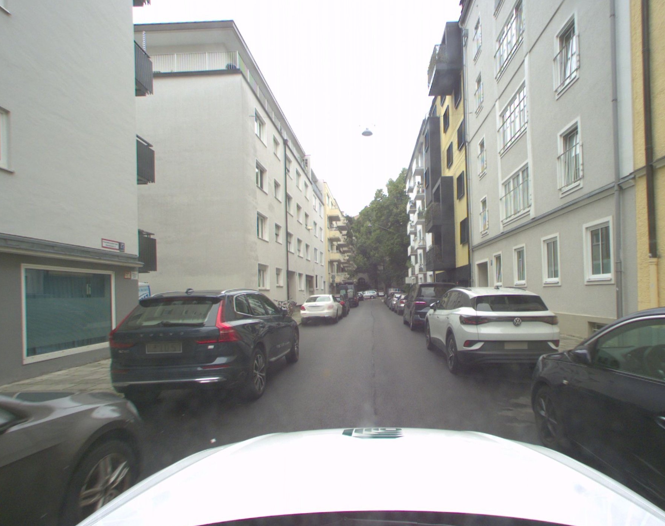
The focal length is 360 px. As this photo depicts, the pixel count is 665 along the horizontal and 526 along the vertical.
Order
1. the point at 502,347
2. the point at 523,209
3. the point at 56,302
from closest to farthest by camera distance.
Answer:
the point at 502,347, the point at 56,302, the point at 523,209

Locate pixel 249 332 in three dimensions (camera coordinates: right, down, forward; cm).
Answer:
(-116, 97, 519)

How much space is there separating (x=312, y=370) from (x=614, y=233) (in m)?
7.58

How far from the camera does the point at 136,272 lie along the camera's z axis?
403 inches

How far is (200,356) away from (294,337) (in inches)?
138

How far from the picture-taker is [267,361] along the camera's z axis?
19.7 feet

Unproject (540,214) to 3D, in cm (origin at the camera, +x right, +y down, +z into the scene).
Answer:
(697, -161, 1169)

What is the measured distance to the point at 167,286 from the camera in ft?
61.4

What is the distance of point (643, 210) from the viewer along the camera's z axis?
713cm

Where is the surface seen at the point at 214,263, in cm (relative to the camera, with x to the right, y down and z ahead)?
(-572, 5, 1852)

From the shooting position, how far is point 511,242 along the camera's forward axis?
14.1m

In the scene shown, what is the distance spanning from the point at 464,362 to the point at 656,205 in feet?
16.8

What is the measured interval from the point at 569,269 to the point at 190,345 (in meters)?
10.1

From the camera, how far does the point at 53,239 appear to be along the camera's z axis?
779cm

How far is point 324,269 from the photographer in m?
43.0

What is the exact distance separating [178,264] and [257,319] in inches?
559

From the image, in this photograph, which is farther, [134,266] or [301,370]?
[134,266]

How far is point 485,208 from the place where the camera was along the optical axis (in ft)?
58.9

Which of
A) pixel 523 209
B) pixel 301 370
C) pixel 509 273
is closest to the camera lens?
pixel 301 370

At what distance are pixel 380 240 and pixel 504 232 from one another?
41870 millimetres

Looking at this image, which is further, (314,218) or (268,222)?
(314,218)

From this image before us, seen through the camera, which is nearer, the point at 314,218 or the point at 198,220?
the point at 198,220

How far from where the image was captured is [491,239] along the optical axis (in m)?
16.6
